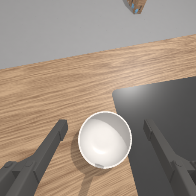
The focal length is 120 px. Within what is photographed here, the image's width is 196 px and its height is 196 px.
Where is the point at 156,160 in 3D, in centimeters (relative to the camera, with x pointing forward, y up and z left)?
(25.3, -14.4, -13.5)

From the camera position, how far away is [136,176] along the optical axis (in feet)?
0.789

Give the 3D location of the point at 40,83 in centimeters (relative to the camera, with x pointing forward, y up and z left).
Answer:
(28.3, 3.2, 13.1)

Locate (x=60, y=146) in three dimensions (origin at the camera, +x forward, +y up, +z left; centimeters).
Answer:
(24.7, -10.0, 7.6)

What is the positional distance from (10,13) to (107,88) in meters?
1.573

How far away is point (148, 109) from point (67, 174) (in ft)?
0.768

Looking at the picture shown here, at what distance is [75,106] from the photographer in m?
0.274

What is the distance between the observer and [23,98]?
0.269 m

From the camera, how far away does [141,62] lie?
1.085 ft

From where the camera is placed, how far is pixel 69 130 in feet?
0.845

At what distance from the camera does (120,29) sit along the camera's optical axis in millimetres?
1381

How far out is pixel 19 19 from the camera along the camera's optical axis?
1.269 meters

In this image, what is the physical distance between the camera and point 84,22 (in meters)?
1.350

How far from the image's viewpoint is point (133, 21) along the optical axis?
56.88 inches

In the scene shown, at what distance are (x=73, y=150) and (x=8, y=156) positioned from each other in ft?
0.384
